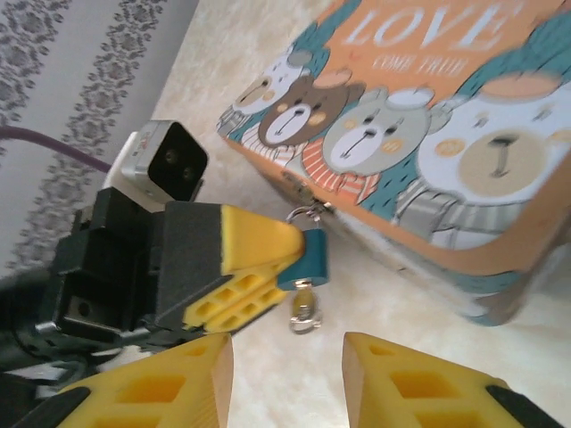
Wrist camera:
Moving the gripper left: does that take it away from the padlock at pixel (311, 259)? Yep.
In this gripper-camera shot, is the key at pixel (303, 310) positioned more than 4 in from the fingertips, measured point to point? Nope.
